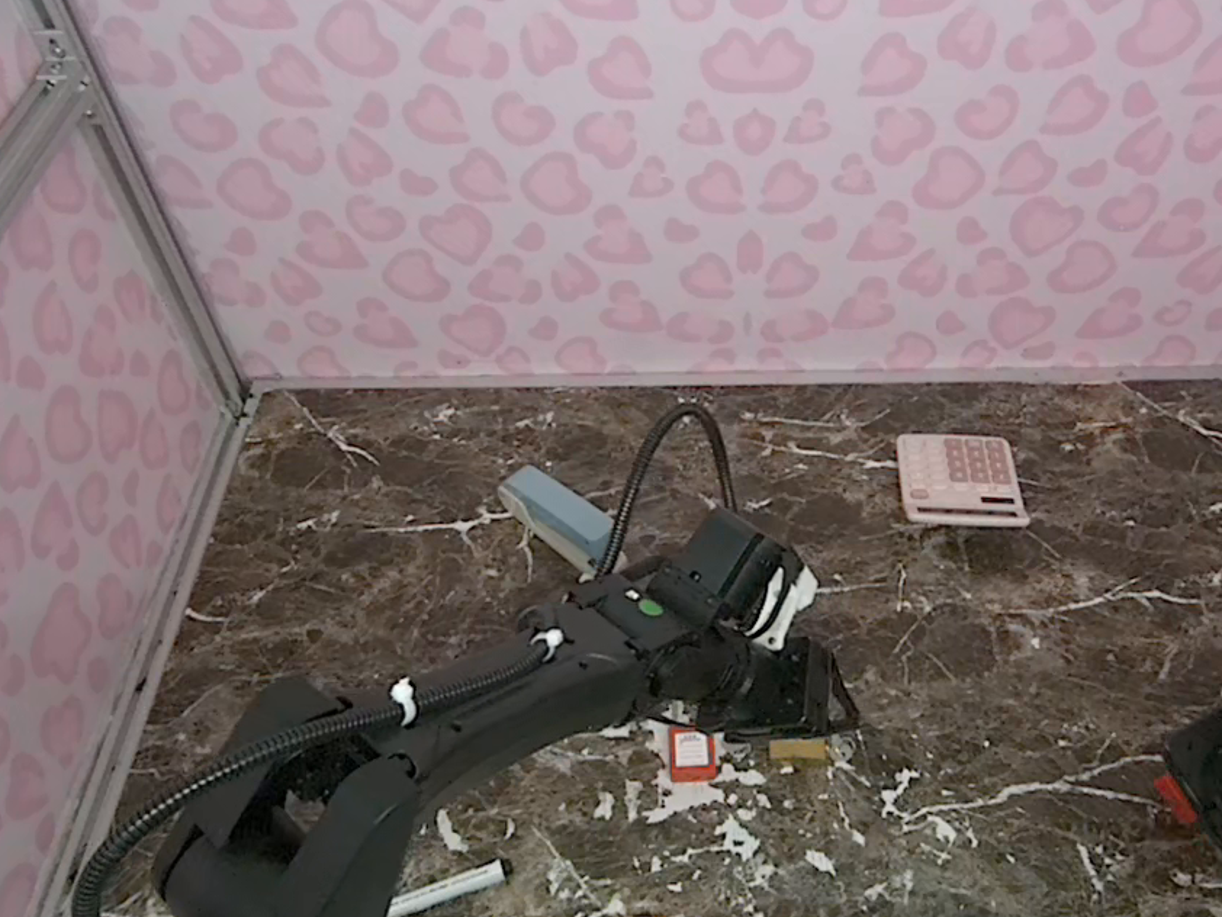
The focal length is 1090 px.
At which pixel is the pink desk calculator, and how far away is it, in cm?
(946, 479), 111.4 cm
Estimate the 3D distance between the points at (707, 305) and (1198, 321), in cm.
55.1
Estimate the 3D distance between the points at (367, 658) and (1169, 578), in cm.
77.1
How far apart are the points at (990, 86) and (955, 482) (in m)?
0.382
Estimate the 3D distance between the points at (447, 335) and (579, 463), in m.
0.222
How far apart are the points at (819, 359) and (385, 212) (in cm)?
49.9
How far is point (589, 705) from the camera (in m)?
0.605
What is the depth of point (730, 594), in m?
0.712
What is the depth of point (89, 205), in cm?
100.3
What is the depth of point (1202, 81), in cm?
99.4
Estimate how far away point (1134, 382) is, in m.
1.234
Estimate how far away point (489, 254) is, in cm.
114.1
